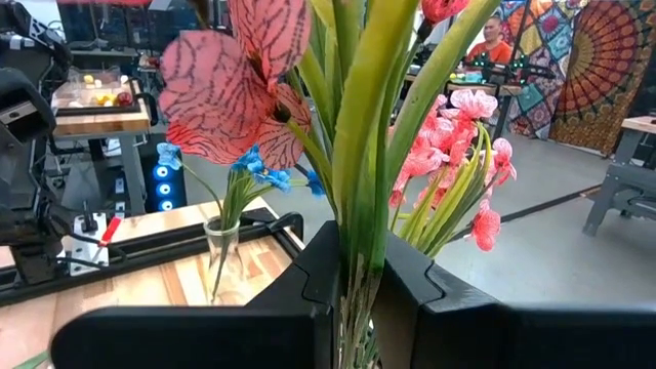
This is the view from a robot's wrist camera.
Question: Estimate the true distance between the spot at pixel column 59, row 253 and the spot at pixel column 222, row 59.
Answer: approximately 0.59 m

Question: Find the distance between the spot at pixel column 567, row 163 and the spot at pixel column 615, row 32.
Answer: approximately 1.64 m

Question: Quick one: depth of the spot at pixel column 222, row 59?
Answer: approximately 0.07 m

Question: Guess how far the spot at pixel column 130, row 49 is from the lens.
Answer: approximately 2.49 m

